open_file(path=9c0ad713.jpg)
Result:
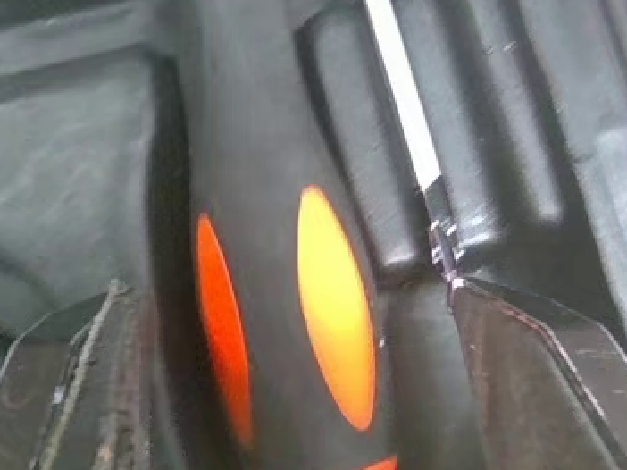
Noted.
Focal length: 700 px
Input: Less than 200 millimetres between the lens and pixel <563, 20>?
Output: Yep.
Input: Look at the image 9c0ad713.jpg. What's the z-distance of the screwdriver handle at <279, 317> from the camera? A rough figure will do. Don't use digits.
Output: Ninety-six millimetres.
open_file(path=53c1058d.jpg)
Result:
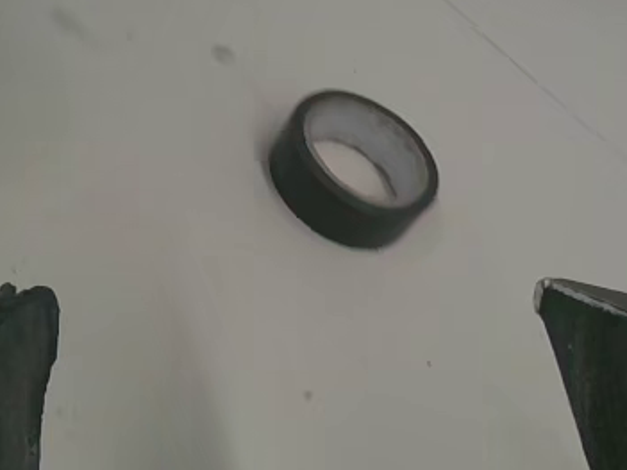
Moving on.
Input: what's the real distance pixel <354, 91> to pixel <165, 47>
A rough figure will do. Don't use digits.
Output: Sixty-six millimetres.
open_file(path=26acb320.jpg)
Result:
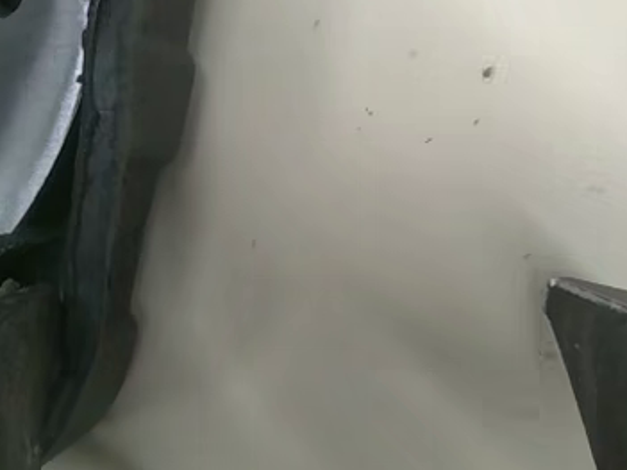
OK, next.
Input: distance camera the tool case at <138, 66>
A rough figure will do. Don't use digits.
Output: Ninety millimetres.
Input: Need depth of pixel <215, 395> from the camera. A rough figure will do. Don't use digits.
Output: One hundred twenty-three millimetres.
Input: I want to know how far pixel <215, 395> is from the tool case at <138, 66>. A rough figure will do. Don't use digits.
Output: Sixty-one millimetres.
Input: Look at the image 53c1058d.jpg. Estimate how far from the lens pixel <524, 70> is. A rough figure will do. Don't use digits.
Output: Three hundred eight millimetres.
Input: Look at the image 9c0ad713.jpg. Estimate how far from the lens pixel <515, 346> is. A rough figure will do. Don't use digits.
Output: Eighty-two millimetres.
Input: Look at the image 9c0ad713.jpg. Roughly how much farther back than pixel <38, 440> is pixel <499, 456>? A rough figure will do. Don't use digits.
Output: Thirty millimetres.
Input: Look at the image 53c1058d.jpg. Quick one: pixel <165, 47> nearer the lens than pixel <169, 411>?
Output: Nope.
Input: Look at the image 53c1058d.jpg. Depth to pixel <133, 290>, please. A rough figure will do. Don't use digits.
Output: One hundred fifty-one millimetres.
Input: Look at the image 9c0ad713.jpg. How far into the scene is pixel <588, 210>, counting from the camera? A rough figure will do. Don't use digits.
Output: One hundred millimetres.
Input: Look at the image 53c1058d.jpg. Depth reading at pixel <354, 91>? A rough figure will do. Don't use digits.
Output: Two hundred thirty-seven millimetres.
